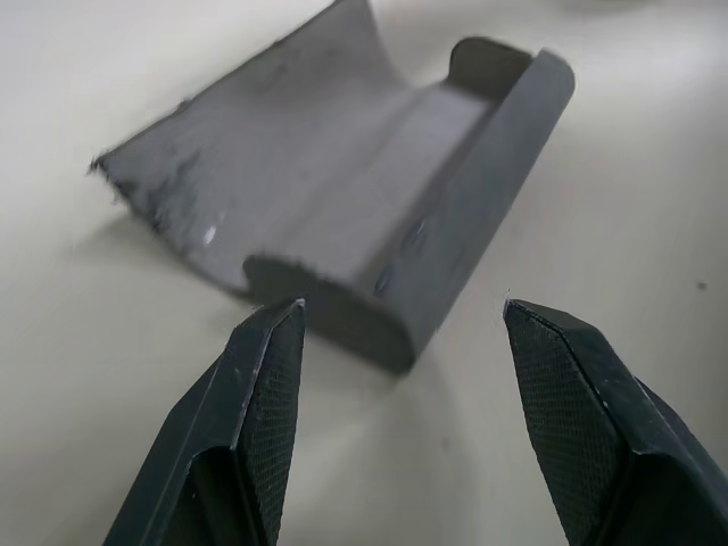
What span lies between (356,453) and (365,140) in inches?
5.21

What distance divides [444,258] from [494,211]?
1.22 inches

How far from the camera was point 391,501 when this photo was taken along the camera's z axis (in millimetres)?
100

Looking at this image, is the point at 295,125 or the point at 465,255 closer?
the point at 465,255

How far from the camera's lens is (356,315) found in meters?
0.110

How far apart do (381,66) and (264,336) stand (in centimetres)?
18.6

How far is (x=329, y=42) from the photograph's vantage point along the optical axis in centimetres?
19.5

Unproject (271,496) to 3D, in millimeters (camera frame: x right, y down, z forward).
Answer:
(-14, 34, 69)

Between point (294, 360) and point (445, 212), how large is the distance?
0.186 ft

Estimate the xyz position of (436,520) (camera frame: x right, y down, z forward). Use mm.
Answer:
(16, 54, 97)

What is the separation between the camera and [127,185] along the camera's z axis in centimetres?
13.7

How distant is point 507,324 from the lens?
111mm

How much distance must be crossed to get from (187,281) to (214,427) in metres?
0.096

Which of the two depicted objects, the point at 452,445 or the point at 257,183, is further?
the point at 257,183

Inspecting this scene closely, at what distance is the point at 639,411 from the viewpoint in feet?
0.202

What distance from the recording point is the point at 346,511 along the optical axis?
9.8 centimetres

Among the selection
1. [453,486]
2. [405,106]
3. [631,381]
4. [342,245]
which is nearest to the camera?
[631,381]

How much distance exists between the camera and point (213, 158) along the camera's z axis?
0.159m

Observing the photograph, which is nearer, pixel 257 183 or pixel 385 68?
pixel 257 183

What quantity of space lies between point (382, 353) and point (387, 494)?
0.034m

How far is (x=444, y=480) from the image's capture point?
10.3 cm

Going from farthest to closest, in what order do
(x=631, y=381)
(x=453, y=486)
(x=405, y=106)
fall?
(x=405, y=106) > (x=453, y=486) > (x=631, y=381)

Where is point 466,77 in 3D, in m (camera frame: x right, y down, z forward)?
(0.049, -0.093, 0.209)
